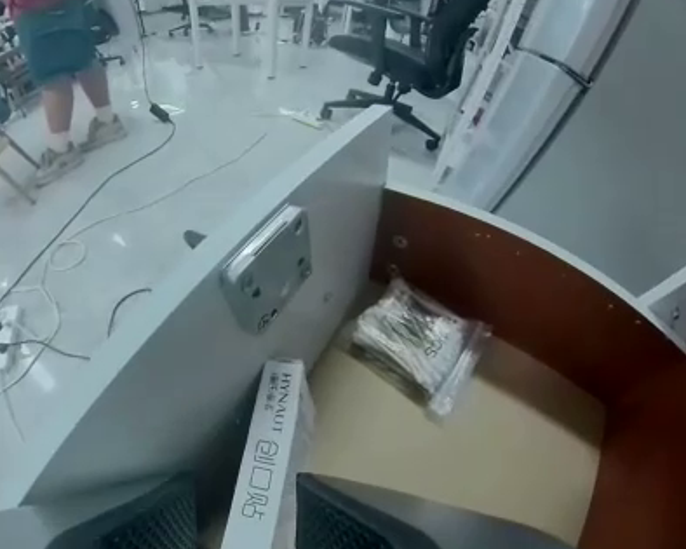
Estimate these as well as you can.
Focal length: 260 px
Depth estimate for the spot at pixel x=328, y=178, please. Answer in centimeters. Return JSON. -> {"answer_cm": 11.7}
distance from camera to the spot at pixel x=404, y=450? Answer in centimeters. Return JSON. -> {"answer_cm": 15.8}
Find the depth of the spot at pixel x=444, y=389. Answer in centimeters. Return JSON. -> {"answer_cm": 18.3}
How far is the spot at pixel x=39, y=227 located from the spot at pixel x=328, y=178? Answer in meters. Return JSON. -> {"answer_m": 1.263}
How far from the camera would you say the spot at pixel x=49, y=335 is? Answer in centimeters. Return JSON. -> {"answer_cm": 44.3}
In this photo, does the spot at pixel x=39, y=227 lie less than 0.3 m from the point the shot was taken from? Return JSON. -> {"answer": false}
